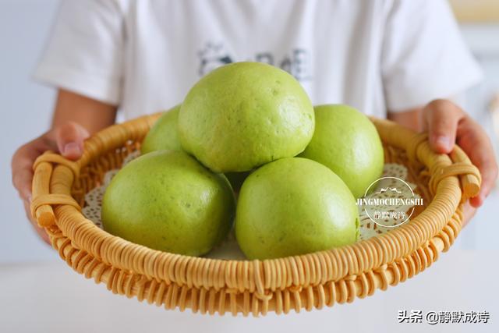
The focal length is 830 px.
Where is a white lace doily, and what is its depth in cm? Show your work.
Position in the image: (231, 242)
Edges: (82, 210), (409, 207)
Apparent size = √((409 - 82)² + (210 - 207)²) = 327 px
True size ≈ 22.5 cm
Depth = focal length · true size / apparent size = 830 · 22.5 / 327 = 57.1 cm
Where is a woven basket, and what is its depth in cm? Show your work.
Position in the image: (249, 276)
Edges: (50, 235), (455, 235)
Apparent size = 455 - 50 = 405 px
True size ≈ 24.2 cm
Depth = focal length · true size / apparent size = 830 · 24.2 / 405 = 49.6 cm
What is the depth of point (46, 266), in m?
0.679
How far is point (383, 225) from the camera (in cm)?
54.9
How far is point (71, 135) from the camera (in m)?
0.620
